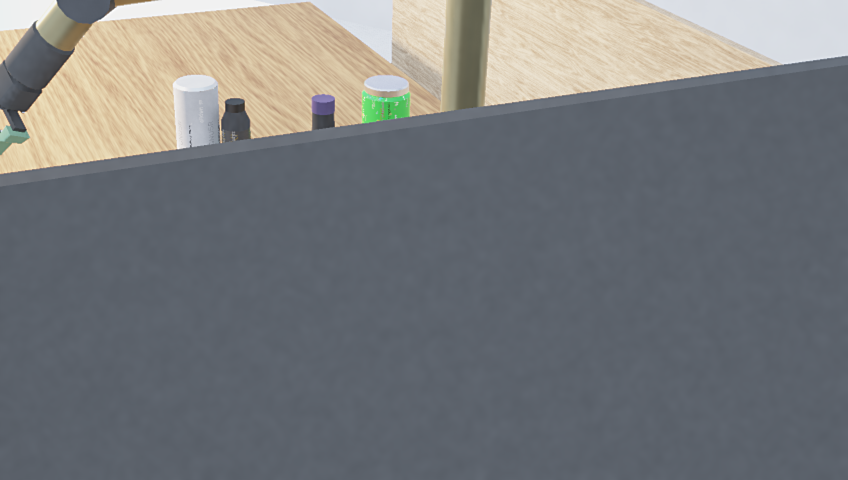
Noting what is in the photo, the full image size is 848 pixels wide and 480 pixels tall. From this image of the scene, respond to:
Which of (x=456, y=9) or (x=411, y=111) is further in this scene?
(x=411, y=111)

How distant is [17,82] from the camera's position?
122.9 centimetres

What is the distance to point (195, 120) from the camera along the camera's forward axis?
1.778 metres

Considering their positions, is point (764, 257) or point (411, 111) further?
point (411, 111)

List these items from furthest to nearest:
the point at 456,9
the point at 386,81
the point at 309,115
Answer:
the point at 309,115
the point at 386,81
the point at 456,9

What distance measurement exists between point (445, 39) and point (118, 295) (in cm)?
48.7

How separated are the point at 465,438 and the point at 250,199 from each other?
1.029 feet

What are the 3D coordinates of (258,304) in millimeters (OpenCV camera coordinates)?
(-120, 47, 860)

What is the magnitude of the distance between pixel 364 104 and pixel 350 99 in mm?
338

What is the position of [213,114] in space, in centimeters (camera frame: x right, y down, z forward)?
(-31.8, -18.9, 178.9)

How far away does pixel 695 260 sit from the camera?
103.6 cm

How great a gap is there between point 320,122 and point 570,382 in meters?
0.614

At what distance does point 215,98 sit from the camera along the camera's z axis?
5.854 feet

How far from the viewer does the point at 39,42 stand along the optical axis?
1203 mm

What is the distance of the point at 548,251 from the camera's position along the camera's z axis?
0.958 meters

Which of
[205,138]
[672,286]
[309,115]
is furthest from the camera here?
[309,115]

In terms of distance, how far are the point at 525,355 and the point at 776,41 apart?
4233 millimetres

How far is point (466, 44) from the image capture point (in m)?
1.153

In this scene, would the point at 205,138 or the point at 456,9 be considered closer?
the point at 456,9

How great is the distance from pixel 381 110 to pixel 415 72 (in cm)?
103.6

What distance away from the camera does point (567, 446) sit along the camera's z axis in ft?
3.503

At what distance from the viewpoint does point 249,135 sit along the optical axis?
1.799 m

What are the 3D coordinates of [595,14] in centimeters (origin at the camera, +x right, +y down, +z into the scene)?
(32.4, -42.5, 223.8)
